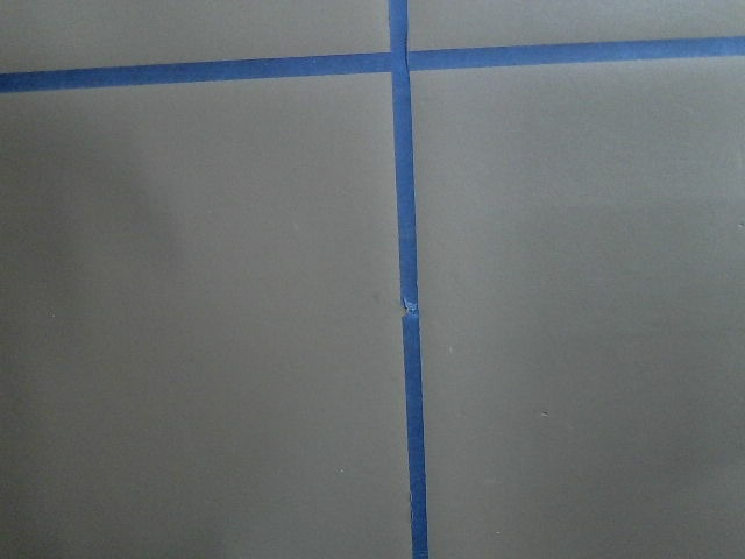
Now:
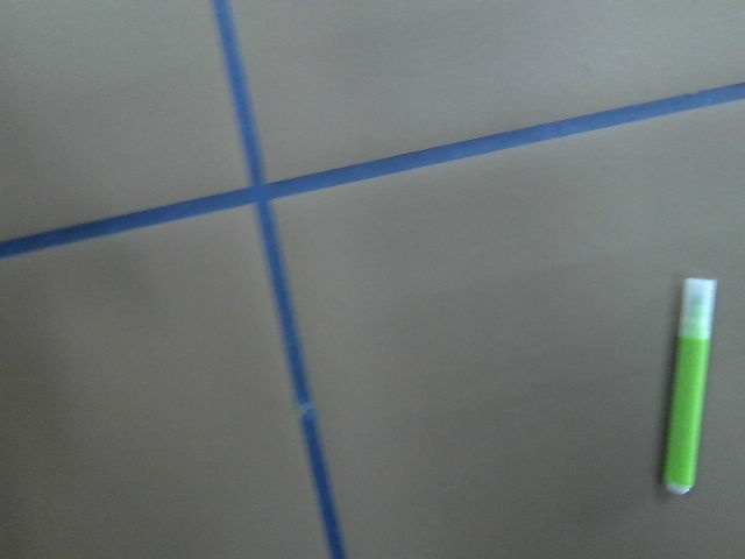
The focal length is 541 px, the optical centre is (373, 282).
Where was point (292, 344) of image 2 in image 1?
[406, 237]
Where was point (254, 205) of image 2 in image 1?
[391, 75]
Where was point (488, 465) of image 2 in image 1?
[587, 397]
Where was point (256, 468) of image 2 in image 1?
[345, 364]
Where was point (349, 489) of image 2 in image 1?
[438, 401]
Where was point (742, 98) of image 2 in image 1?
out of view
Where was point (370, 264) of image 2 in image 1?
[507, 163]
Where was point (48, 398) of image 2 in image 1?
[131, 255]
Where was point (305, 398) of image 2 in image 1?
[410, 297]
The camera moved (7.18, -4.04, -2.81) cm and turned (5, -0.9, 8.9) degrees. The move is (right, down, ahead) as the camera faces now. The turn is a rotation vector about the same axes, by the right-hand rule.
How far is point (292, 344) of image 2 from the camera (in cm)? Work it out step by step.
In image 1: (406, 237)
Lens distortion: small
With the camera's turn undone = (406, 237) rotated by (-5, 0.9, -8.9) degrees = (411, 279)
Shift in x = 411 - 292 = 119 px
Pixels from centre = 411 - 373 = 38 px
Depth = (focal length · move right - pixels from centre · move ahead) / shift = (541 · 7.18 - 38 · (-2.81)) / 119 = (3884.38 - (-106.78)) / 119 = 3991.16 / 119 = 33.5 cm
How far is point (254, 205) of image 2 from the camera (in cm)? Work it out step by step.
In image 1: (391, 75)
Lens distortion: small
With the camera's turn undone = (391, 75) rotated by (-5, 0.9, -8.9) degrees = (371, 126)
Shift in x = 371 - 254 = 117 px
Pixels from centre = 371 - 373 = -2 px
Depth = (focal length · move right - pixels from centre · move ahead) / shift = (541 · 7.18 - (-2) · (-2.81)) / 117 = (3884.38 - 5.62) / 117 = 3878.76 / 117 = 33.2 cm
